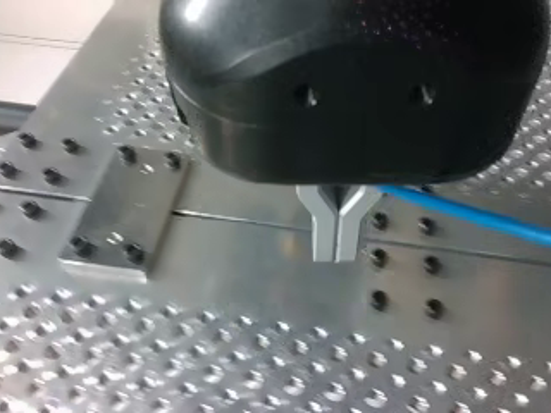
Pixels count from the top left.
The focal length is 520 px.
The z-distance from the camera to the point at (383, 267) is 30.4 cm.
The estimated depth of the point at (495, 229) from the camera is 32.6 cm.
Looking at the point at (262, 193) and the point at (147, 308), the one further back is the point at (262, 193).
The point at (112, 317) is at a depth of 27.8 cm.
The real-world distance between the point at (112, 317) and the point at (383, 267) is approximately 15.3 cm.
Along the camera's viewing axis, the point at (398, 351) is 26.7 cm out.
